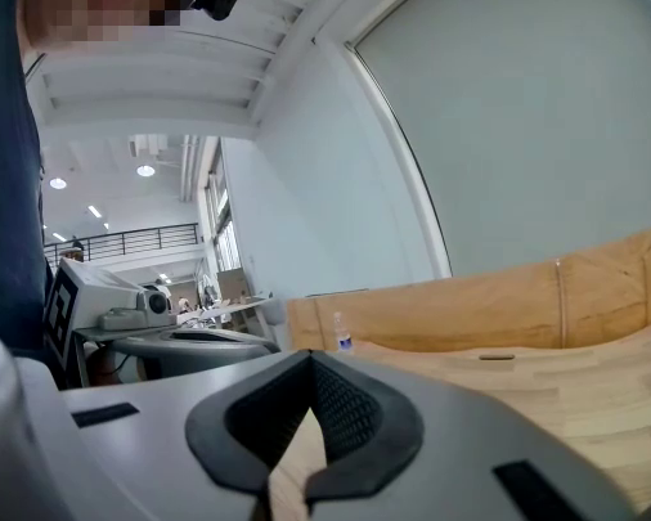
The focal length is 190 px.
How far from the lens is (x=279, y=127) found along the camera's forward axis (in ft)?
4.780

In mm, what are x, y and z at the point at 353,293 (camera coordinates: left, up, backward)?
(-151, -182, -1046)

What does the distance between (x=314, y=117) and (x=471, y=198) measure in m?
1.080

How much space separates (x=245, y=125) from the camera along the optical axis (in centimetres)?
161.7

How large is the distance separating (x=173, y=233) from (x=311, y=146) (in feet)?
21.980

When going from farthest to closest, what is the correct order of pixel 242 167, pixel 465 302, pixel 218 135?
pixel 242 167 > pixel 218 135 > pixel 465 302

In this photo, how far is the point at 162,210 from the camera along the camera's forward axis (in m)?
5.240

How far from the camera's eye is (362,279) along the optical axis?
106.1cm

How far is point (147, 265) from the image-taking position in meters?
4.894

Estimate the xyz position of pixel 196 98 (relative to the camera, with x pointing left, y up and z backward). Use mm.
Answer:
(1206, 1541, -1286)

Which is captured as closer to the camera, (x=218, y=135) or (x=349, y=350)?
(x=349, y=350)

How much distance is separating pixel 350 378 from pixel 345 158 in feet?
3.699

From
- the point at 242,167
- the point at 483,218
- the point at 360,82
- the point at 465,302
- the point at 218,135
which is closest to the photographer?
the point at 465,302

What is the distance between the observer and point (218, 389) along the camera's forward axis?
0.061m

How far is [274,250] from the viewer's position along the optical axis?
1.808 metres

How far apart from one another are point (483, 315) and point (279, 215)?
5.104 feet

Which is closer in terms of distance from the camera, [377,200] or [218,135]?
[377,200]

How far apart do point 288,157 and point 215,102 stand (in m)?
1.084

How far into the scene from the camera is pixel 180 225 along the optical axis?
18.667ft

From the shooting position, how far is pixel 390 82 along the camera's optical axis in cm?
87.2

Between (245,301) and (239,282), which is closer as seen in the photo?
(245,301)

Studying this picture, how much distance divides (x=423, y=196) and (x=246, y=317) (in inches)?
95.81

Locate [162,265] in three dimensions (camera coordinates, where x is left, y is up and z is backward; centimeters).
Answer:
(546.3, -18.8, -533.5)
